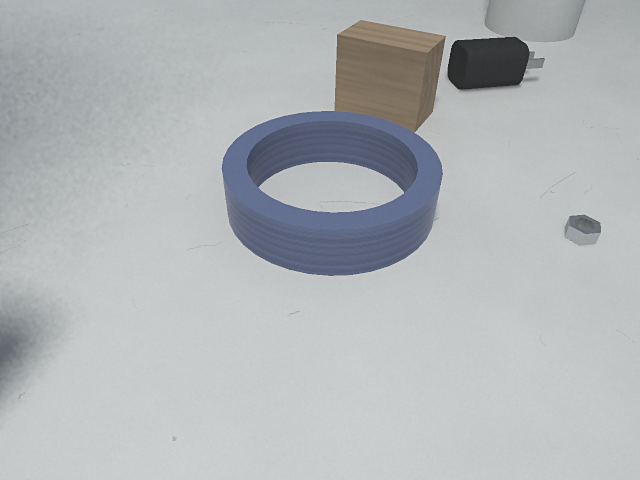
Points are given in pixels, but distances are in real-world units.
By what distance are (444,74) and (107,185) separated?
0.796 feet

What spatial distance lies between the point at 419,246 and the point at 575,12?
12.30 inches

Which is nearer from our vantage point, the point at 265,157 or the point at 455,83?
the point at 265,157

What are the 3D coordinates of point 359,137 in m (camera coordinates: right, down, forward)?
(0.020, -0.052, 0.256)

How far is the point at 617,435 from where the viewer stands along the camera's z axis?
6.02 inches

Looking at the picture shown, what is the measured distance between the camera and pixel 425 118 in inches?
12.03

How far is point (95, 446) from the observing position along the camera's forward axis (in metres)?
0.148

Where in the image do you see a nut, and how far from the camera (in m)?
[582, 230], 0.217 m

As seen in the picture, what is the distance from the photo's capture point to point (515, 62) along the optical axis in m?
0.330

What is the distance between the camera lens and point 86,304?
190 mm

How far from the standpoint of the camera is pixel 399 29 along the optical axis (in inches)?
11.51

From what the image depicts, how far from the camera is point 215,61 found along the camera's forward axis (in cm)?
37.3

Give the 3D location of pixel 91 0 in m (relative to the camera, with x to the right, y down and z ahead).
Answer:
(-0.220, -0.231, 0.485)

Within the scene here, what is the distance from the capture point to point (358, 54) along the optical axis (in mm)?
285

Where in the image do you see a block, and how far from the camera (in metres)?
[388,72], 0.282 metres

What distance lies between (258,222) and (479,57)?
210 millimetres

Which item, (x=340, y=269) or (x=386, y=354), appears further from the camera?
(x=340, y=269)

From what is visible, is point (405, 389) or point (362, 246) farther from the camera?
point (362, 246)

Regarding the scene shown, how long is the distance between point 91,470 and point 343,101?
0.236 metres
